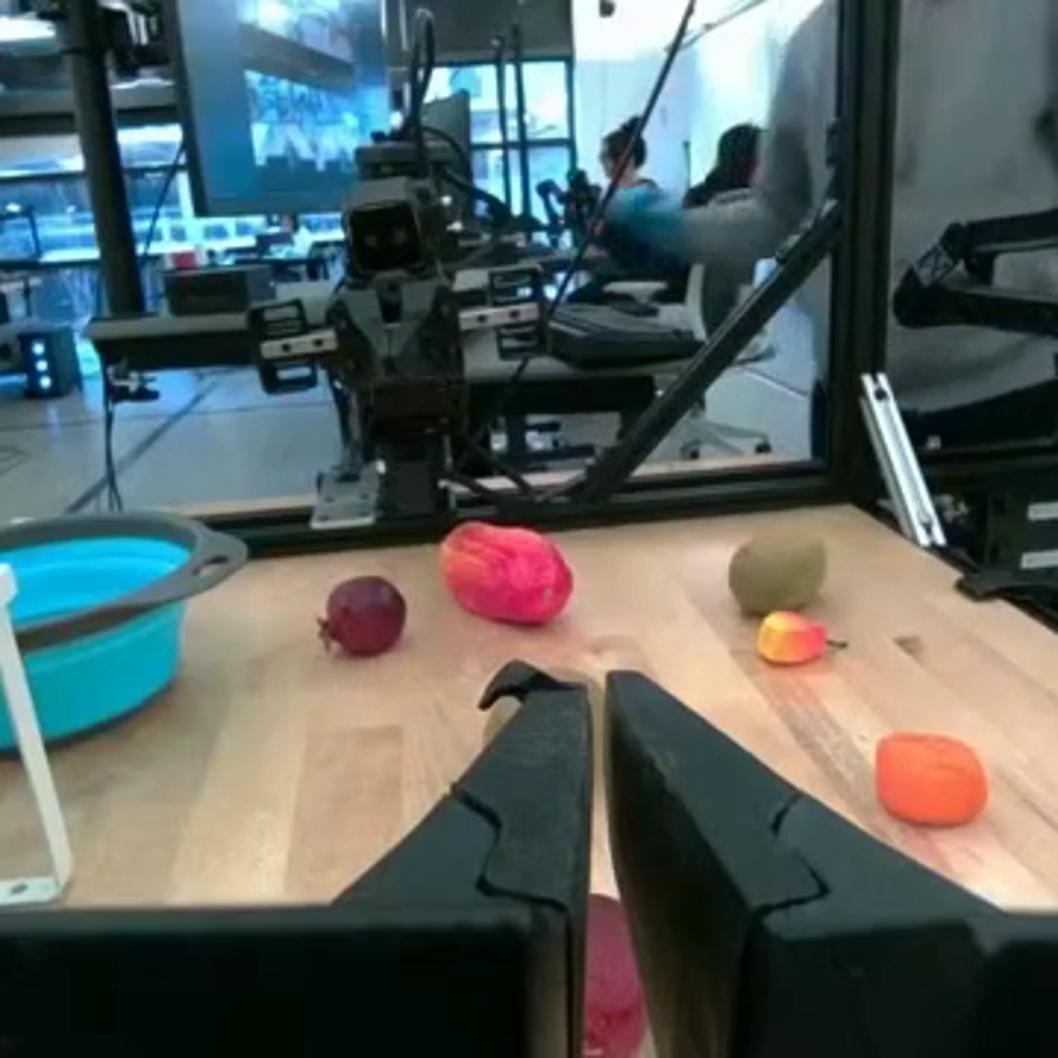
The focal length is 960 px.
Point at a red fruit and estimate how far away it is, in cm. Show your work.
Pixel: (504, 562)
Endpoints: (442, 566), (570, 583)
Size in pixels = √((570 − 442)² + (583 − 566)²) = 129 px
Physical size ≈ 8.5 cm
Distance = focal length × physical size / size in pixels = 960 × 8.5 / 129 = 63.3 cm
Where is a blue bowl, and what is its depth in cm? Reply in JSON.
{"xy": [113, 568], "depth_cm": 58.6}
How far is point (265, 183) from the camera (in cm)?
116.8
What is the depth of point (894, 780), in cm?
38.7
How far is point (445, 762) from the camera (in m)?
0.454
